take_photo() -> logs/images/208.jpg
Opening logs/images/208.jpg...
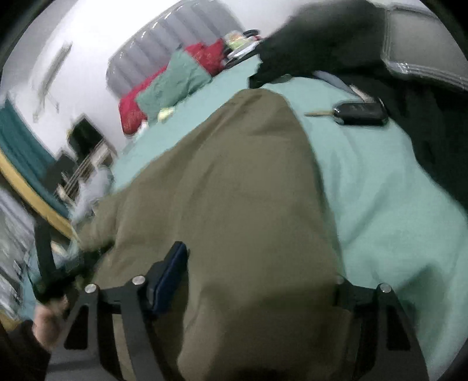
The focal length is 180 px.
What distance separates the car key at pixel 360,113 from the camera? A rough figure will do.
0.13 m.

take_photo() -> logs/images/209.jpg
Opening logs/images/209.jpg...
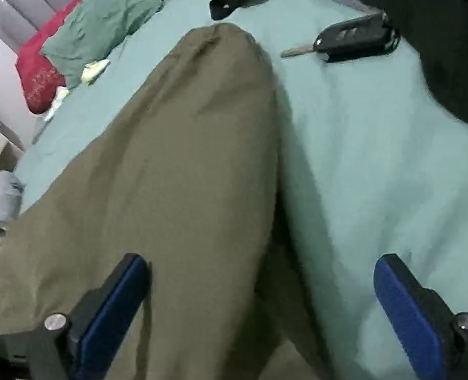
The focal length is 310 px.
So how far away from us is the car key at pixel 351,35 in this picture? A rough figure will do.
0.18 m.

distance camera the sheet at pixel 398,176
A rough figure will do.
0.13 m.

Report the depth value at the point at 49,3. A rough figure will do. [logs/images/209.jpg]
1.45 m.

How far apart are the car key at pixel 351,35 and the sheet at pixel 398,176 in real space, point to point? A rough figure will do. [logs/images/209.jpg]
0.11 m.

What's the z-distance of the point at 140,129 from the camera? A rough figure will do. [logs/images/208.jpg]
1.27 m.

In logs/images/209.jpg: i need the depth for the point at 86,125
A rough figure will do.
0.63 m.

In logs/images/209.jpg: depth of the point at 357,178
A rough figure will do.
0.14 m.

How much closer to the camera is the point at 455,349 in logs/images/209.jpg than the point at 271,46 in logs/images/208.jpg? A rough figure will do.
0.27 m.

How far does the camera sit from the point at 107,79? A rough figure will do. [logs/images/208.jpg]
1.30 m.

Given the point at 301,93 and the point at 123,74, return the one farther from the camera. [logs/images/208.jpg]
The point at 123,74.

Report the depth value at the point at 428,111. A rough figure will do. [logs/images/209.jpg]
0.13 m.

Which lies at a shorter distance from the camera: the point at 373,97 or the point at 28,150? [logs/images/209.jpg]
The point at 373,97.

